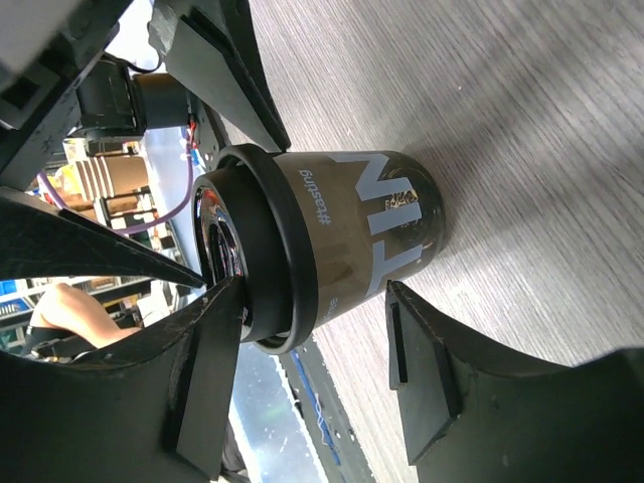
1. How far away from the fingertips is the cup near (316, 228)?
2.5cm
